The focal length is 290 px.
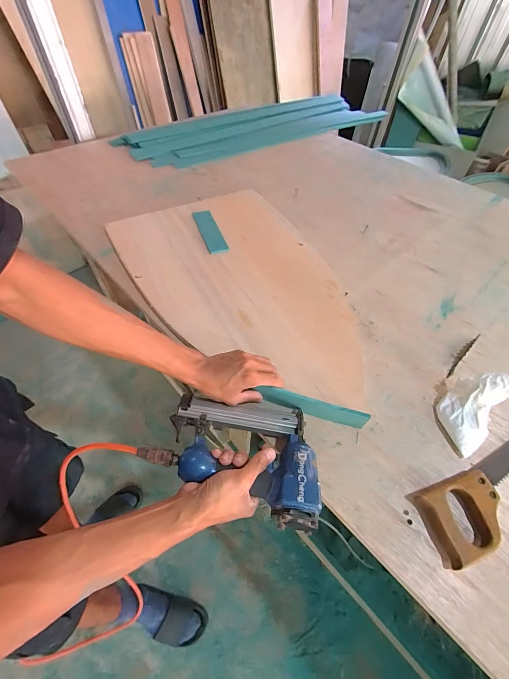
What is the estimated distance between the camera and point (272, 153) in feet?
3.689

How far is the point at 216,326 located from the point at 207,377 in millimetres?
179

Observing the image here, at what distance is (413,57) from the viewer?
1.950 meters

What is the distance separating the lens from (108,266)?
719 millimetres

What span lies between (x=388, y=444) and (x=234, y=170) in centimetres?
101.4

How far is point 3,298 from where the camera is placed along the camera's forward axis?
301 millimetres

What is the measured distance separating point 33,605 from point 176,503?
0.143m

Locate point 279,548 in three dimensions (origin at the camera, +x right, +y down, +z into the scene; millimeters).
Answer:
(88, 738, 1040)

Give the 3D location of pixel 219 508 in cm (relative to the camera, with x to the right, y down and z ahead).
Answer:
(-4.3, 20.4, 35.5)

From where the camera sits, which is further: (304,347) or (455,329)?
(455,329)

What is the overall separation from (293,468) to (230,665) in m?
0.935

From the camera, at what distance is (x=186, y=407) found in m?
0.464

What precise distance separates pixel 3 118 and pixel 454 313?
229.0cm

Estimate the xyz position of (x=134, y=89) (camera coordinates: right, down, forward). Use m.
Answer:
(-0.799, -1.659, 1.896)

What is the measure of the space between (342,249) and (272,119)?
35.88 inches

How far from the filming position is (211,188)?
98.9 cm

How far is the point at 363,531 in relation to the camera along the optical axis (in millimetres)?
408

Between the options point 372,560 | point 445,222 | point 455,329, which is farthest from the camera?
point 372,560

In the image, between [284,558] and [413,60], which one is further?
[413,60]

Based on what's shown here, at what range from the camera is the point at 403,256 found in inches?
30.85

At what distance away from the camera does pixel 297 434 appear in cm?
45.2

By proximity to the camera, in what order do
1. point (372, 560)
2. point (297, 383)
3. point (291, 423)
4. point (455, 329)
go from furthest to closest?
point (372, 560)
point (455, 329)
point (297, 383)
point (291, 423)

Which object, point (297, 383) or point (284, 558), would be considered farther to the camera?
point (284, 558)
